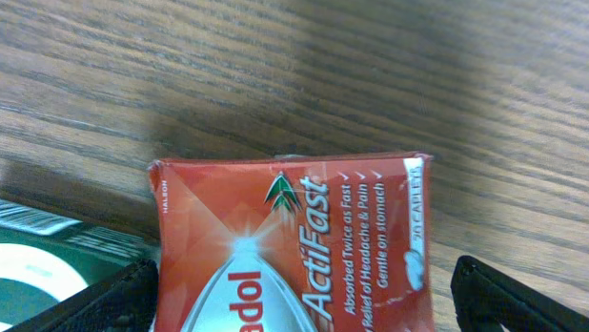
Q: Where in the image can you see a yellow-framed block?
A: no yellow-framed block in view
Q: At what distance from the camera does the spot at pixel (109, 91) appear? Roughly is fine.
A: approx. 12 centimetres
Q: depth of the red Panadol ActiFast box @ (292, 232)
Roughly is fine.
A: approx. 9 centimetres
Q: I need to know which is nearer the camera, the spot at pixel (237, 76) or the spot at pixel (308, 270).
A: the spot at pixel (308, 270)
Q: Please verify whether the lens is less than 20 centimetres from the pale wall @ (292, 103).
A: no pale wall visible
